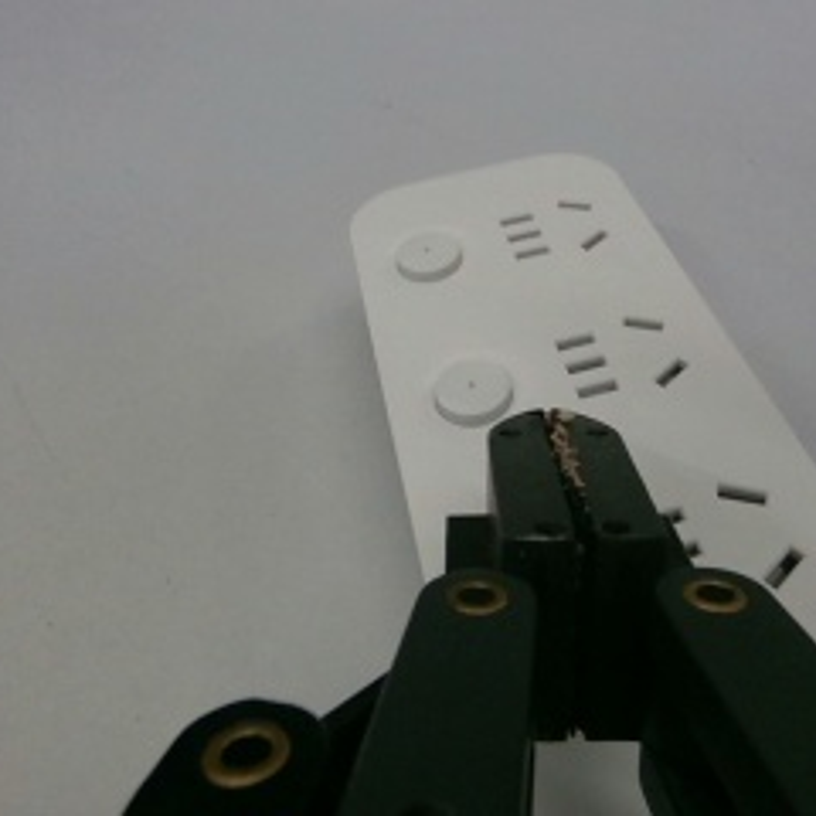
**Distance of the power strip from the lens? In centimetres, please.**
Roughly 15 cm from the viewpoint.

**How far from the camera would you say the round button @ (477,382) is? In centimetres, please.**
14 cm, roughly.

